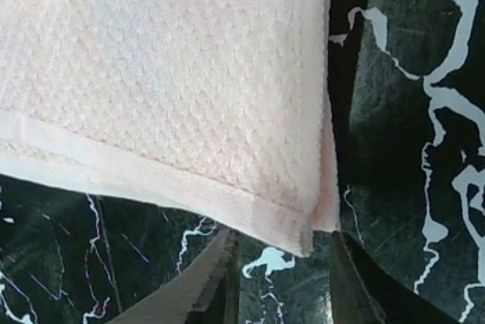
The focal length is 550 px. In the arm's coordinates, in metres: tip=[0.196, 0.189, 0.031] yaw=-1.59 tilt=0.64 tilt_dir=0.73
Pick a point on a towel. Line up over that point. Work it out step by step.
Towel: pixel (82, 14)
Going straight down, the gripper lands at: (310, 218)
Offset right in the image ≈ -0.075 m
Offset up in the image ≈ 0.056 m
Image right, in the arm's axes = (cos(yaw), sin(yaw)) = (cos(-1.59), sin(-1.59)) = (-0.019, -1.000)
Image up, in the arm's axes = (-sin(yaw), cos(yaw)) = (1.000, -0.019)
Move = offset right × image right + offset up × image up = -0.075 × (-0.019, -1.000) + 0.056 × (1.000, -0.019) = (0.057, 0.074) m
Goal = tip + move = (0.196, 0.189) + (0.057, 0.074) = (0.253, 0.263) m
Distance to move = √(0.057² + 0.074²) = 0.093 m
Lined up to begin with (within 0.02 m)? 0.093 ≥ 0.02, so no
